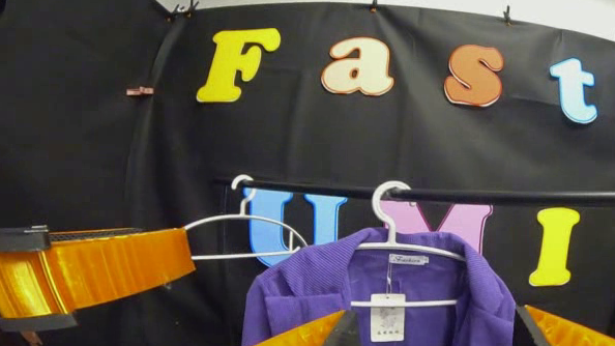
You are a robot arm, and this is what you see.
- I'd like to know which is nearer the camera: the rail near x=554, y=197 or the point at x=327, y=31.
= rail near x=554, y=197
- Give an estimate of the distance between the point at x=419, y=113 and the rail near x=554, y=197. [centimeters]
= 73
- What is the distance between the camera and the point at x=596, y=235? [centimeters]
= 75
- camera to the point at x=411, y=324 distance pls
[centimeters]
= 43
